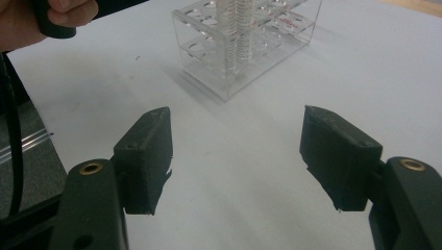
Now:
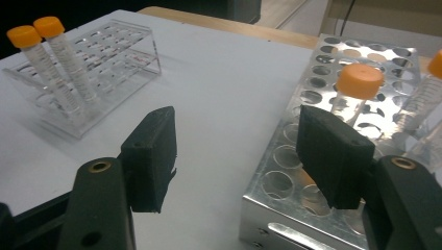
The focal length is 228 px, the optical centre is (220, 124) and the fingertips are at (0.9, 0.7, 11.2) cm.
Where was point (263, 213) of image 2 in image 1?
out of view
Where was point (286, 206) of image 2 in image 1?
out of view
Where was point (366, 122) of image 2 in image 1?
out of view
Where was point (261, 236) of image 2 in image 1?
out of view
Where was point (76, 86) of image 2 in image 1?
[239, 41]
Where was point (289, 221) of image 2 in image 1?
out of view
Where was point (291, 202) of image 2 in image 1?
out of view
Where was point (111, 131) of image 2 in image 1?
[257, 99]
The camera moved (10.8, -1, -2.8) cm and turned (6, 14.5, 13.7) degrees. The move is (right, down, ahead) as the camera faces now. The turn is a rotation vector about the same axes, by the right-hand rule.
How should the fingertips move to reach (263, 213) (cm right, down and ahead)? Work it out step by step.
In image 1: out of view, so can't triangulate
Depth ≈ 13.3 cm
Right of the camera = (x - centre x) · depth / focal length = (263 - 220) · 13.3 / 228 = 2.5 cm
Down from the camera = (y - centre y) · depth / focal length = (213 - 124) · 13.3 / 228 = 5.2 cm
From the fingertips = (right, down, depth) - fingertips = (2.5, 5.2, 13.3) - (0.9, 0.7, 11.2) = (1.6, 4.5, 2.1) cm
Between the fingers? no
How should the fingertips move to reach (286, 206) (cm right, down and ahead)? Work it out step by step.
In image 1: out of view, so can't triangulate
Depth ≈ 12.7 cm
Right of the camera = (x - centre x) · depth / focal length = (286 - 220) · 12.7 / 228 = 3.7 cm
Down from the camera = (y - centre y) · depth / focal length = (206 - 124) · 12.7 / 228 = 4.6 cm
From the fingertips = (right, down, depth) - fingertips = (3.7, 4.6, 12.7) - (0.9, 0.7, 11.2) = (2.8, 3.9, 1.5) cm
Between the fingers? no
